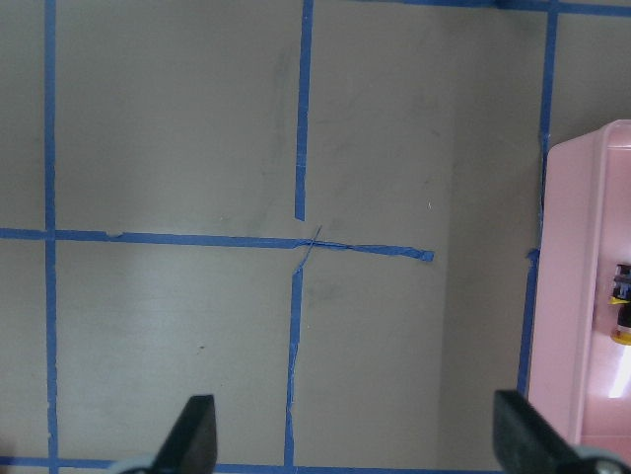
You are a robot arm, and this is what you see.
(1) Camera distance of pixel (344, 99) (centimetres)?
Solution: Approximately 43.6cm
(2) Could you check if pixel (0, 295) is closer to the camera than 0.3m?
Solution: No
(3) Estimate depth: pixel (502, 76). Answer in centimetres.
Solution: Approximately 43.6cm
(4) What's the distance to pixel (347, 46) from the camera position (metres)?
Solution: Approximately 0.431m
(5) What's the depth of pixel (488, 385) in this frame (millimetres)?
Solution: Approximately 466mm
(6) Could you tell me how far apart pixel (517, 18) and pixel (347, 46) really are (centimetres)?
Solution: Approximately 16.2cm
